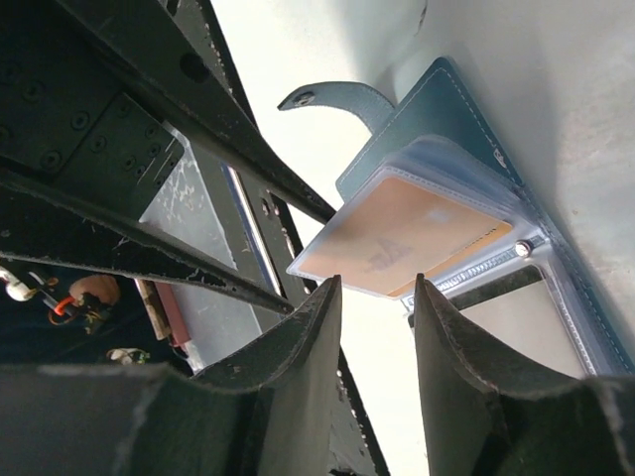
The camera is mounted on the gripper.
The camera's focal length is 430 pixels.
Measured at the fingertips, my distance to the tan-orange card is 1 inch.
